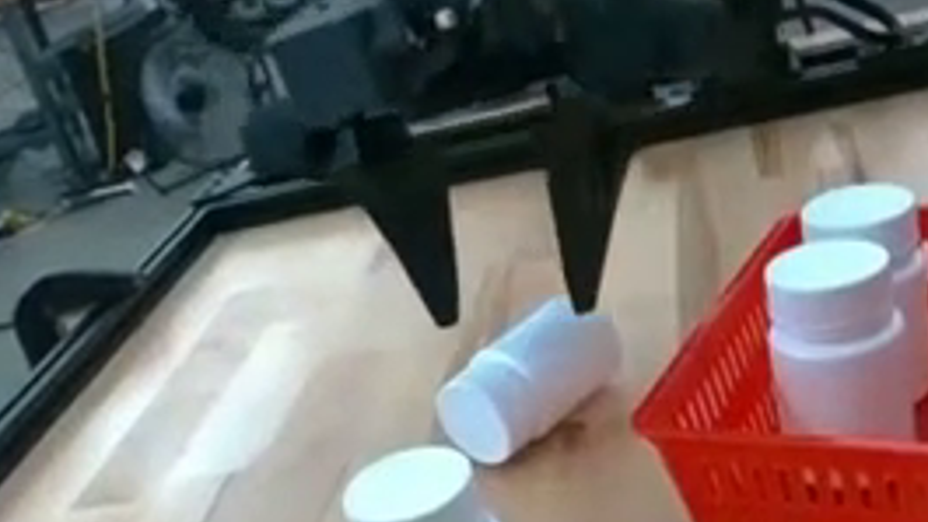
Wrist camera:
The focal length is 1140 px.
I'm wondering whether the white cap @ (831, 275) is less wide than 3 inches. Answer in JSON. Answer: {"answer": true}
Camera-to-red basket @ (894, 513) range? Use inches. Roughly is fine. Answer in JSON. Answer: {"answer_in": 12}
